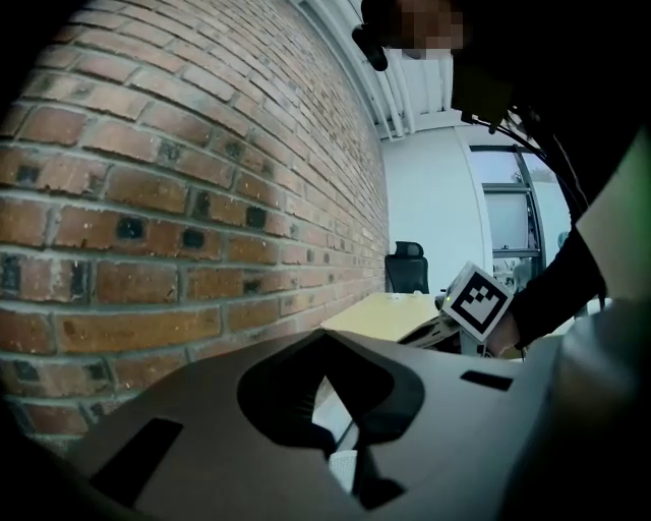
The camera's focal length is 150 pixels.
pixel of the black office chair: [408, 266]
